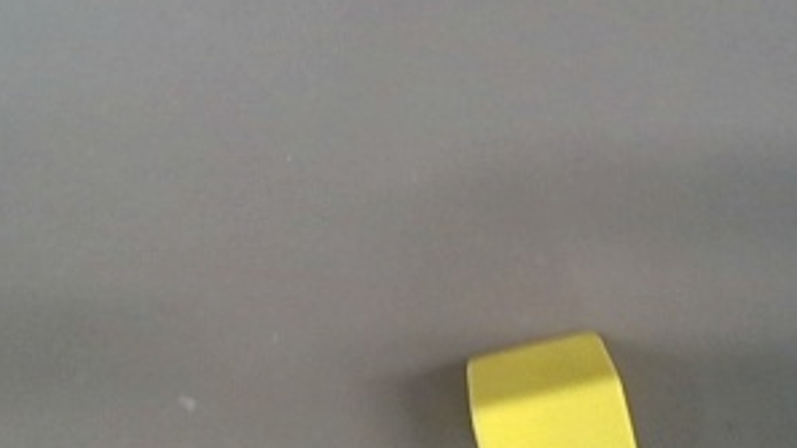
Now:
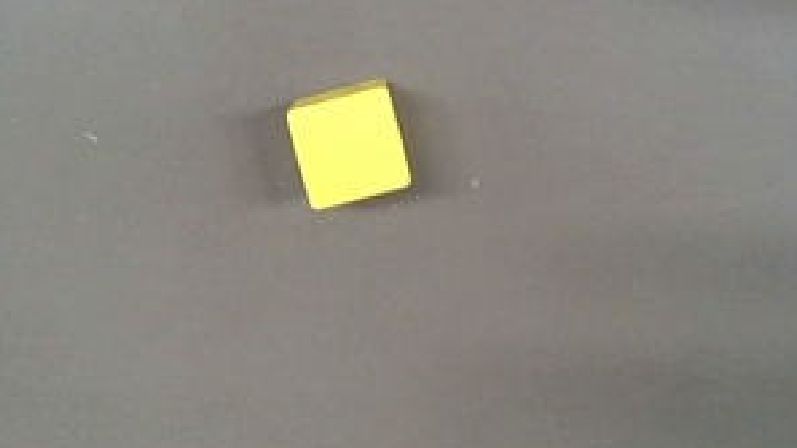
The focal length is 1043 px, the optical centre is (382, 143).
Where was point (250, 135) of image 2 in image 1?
[407, 404]
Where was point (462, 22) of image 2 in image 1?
[708, 254]
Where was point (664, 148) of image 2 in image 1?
out of view
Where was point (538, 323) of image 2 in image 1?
out of view
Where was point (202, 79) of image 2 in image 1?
[340, 329]
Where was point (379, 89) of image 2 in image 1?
[611, 384]
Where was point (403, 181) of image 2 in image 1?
out of view
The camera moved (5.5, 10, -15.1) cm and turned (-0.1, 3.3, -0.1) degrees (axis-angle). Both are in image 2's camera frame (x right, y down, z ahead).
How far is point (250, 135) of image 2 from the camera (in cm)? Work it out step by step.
In image 1: (407, 404)
Lens distortion: small
With the camera's turn undone = (407, 404) rotated by (0.1, -3.3, 0.1) degrees = (346, 402)
Shift in y = 402 - 135 = 267 px
Pixels from centre = 402 - 143 = 259 px
Depth = (focal length * move down - pixels from centre * move ahead) / shift = (1043 * 10 - 259 * (-15.1)) / 267 = (10430 - (-3910.9)) / 267 = 14340.9 / 267 = 53.7 cm
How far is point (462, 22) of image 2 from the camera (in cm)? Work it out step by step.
In image 1: (708, 254)
Lens distortion: small
With the camera's turn undone = (708, 254) rotated by (0.1, -3.3, 0.1) degrees = (643, 251)
Shift in y = 251 - 22 = 229 px
Pixels from centre = 251 - 143 = 108 px
Depth = (focal length * move down - pixels from centre * move ahead) / shift = (1043 * 10 - 108 * (-15.1)) / 229 = (10430 - (-1630.8)) / 229 = 12060.8 / 229 = 52.7 cm
